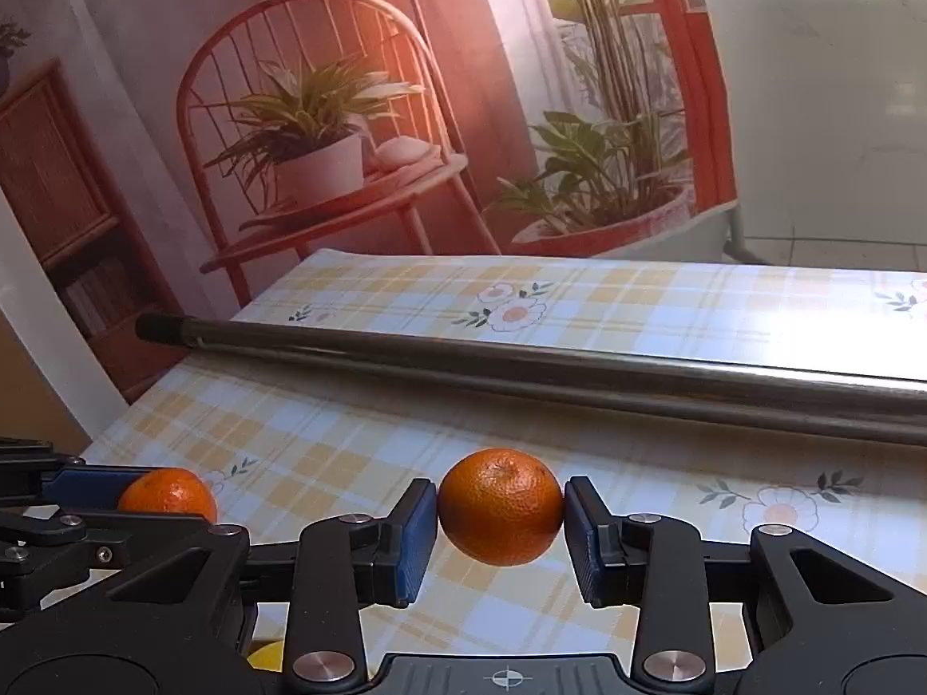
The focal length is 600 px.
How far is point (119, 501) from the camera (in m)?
0.171
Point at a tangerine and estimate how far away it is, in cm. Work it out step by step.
Location: (498, 498)
Edges: (500, 448), (500, 566)
Apparent size = 566 - 448 = 118 px
Actual size ≈ 3.0 cm
Depth = focal length · actual size / apparent size = 600 · 3.0 / 118 = 15.3 cm
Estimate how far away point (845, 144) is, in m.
1.052
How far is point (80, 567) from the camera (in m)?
0.127
